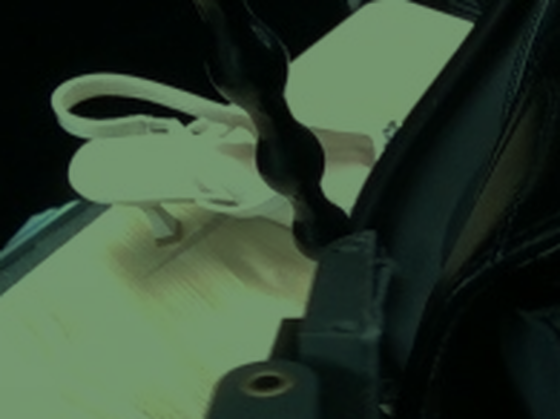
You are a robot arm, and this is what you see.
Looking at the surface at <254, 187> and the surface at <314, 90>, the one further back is the surface at <314, 90>.
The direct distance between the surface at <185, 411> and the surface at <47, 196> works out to 90 cm.
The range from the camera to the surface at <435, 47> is 44 cm.
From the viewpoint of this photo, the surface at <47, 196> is 114 cm away.
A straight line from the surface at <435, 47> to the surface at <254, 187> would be 20 cm long.
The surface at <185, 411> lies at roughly 32 cm from the camera.
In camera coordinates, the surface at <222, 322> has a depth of 35 cm.
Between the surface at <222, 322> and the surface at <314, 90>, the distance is 19 cm.
